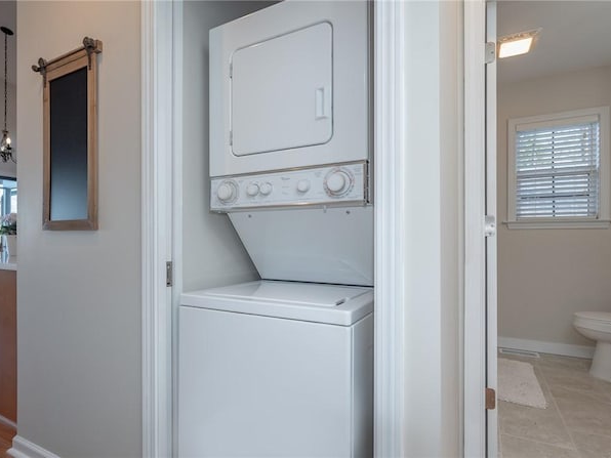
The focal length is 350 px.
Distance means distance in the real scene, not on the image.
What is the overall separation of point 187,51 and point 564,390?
3224 mm

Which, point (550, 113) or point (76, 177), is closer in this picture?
point (76, 177)

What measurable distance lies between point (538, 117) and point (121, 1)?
11.7 feet

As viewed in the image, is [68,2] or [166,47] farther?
[68,2]

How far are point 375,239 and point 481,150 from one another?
819mm

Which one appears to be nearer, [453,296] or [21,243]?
[453,296]

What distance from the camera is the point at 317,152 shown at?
1165mm

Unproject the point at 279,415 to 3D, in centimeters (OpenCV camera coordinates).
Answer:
(-8, 54, 103)

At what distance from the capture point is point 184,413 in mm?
1261

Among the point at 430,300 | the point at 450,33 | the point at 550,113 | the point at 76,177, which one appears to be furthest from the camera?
the point at 550,113

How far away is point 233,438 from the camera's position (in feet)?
3.70

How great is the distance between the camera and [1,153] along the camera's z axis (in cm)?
421

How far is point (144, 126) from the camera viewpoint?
1339 mm

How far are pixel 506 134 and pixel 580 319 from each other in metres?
1.81

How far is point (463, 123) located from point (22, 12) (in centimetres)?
227

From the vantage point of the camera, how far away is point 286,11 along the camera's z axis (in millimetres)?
1219

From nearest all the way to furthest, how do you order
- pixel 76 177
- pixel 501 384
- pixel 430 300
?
pixel 430 300, pixel 76 177, pixel 501 384

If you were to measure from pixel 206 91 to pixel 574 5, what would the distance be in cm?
248

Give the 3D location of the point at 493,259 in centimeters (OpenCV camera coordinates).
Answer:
(82, 13, 155)

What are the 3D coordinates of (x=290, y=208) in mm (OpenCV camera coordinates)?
(-54, -74, 1287)

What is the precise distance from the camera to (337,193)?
1.13m

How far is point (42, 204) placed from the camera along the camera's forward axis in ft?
5.72

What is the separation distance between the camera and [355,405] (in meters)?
0.95
